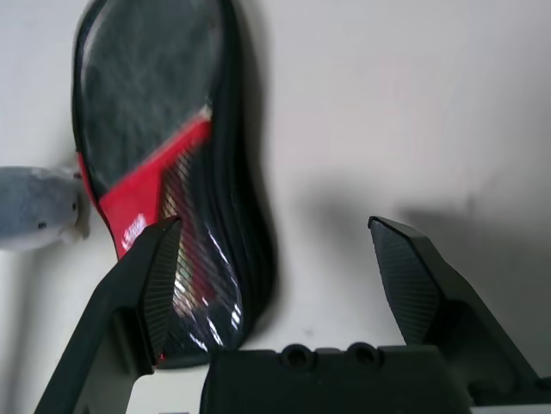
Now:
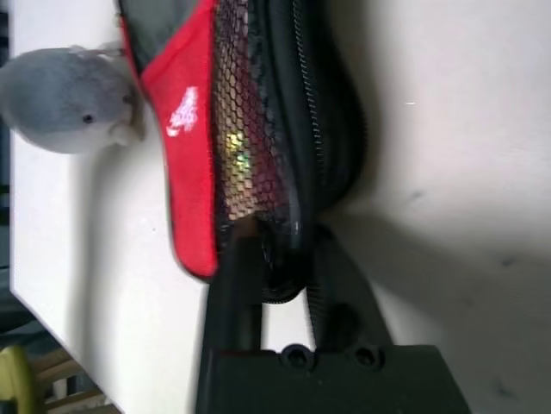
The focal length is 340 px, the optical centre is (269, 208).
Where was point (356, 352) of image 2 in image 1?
on the gripper
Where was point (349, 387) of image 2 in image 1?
on the gripper
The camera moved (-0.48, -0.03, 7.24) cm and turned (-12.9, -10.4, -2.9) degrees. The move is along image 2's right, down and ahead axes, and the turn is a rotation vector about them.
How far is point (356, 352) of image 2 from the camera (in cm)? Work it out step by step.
In image 1: it moves with the camera, so can't triangulate
Depth ≈ 6.5 cm
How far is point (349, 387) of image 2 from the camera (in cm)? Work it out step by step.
In image 1: it moves with the camera, so can't triangulate
Depth ≈ 5.9 cm
